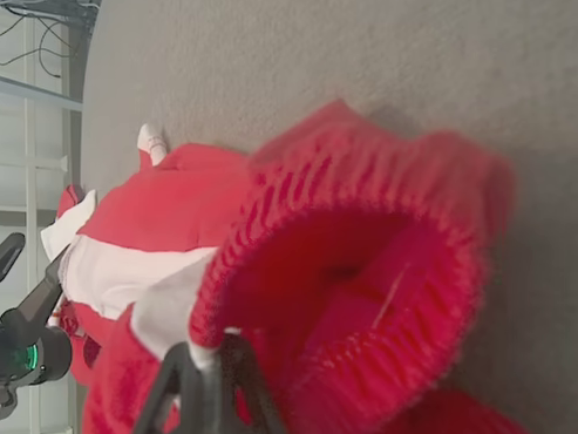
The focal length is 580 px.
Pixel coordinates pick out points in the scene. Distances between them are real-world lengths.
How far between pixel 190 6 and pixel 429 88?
0.189 meters

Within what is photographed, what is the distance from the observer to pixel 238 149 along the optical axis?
236 mm

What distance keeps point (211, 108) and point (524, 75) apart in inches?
6.32

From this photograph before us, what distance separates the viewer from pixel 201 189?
221 mm

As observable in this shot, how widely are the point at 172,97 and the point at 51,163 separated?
5.219 feet

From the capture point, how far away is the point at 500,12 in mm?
133

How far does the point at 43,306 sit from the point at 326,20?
0.267 metres

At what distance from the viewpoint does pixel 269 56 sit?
0.217 meters

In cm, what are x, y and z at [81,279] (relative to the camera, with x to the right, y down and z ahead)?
(-10.8, 3.2, 28.8)

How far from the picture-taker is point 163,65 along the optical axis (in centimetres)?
33.8

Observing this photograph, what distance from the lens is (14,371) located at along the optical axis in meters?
0.346

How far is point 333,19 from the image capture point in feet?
0.600

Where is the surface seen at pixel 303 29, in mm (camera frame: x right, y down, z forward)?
(4, -62, 198)

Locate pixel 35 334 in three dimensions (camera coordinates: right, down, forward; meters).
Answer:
(-0.166, 0.077, 0.357)

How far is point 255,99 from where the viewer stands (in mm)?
225

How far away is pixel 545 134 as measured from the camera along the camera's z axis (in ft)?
0.402
